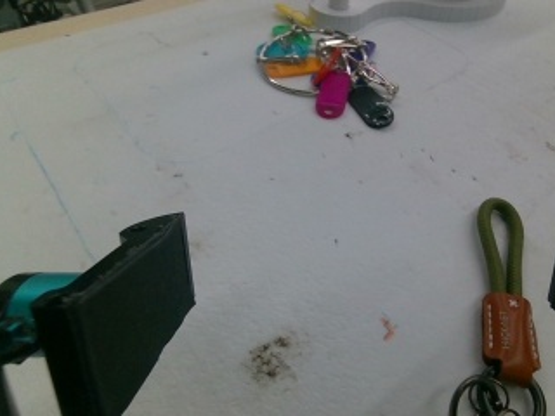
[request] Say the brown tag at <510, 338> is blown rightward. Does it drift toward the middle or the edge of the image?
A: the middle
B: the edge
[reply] B
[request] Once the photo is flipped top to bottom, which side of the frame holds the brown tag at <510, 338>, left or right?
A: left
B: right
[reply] B
